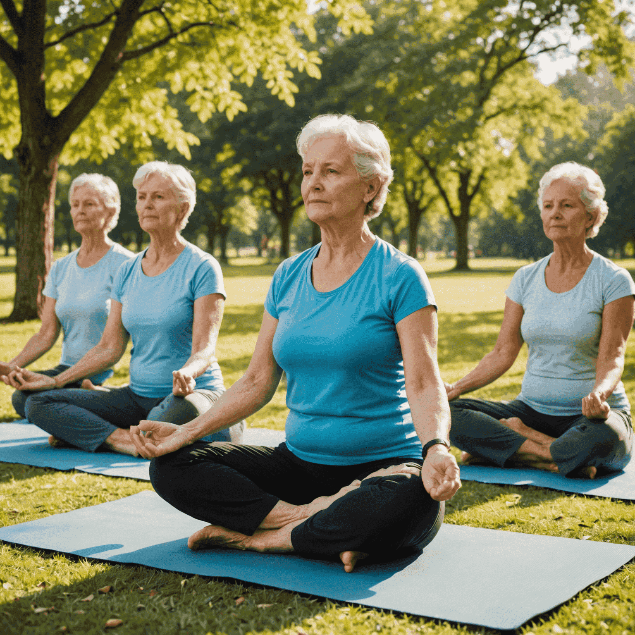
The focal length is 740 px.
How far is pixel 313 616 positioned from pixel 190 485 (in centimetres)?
85

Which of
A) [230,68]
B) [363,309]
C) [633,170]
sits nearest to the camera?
[363,309]

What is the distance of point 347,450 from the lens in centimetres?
333

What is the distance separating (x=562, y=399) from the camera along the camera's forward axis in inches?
203

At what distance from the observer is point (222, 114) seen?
3706 centimetres

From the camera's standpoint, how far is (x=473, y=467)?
17.4 ft

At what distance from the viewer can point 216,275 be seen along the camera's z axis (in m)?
5.27

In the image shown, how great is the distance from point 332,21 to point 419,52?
13044mm

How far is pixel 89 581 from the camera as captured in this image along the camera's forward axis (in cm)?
315

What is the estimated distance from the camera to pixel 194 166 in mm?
37969

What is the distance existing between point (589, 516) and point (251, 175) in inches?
1426

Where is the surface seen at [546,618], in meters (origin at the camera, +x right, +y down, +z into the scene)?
(0.86, 1.13, 2.77)

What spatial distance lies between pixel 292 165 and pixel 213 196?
736 centimetres

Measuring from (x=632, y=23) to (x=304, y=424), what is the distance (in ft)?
68.0

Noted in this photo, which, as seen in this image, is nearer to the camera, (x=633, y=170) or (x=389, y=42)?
(x=389, y=42)

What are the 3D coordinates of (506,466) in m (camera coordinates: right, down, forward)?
(1.34, 1.06, 5.26)

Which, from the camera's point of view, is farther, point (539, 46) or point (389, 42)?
point (389, 42)

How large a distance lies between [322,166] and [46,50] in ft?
40.0

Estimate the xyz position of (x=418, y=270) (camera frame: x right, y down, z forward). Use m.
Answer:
(0.45, -0.21, 3.29)

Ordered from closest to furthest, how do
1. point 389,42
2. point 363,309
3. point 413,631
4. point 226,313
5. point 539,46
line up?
point 413,631 → point 363,309 → point 226,313 → point 539,46 → point 389,42

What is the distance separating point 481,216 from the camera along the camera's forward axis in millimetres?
45781

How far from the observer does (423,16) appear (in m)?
30.7

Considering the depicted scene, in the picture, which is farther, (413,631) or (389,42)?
(389,42)
